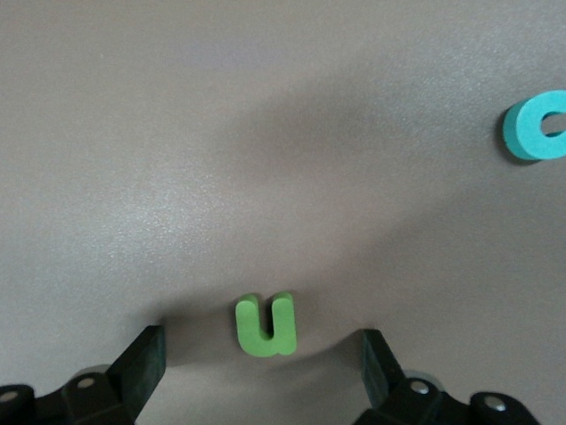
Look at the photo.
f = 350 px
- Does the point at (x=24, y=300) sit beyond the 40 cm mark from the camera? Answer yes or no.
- No
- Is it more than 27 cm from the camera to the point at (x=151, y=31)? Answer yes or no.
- No
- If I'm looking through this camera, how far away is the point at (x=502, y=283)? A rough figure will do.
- 14 cm
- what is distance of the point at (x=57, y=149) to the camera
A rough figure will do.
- 14 cm
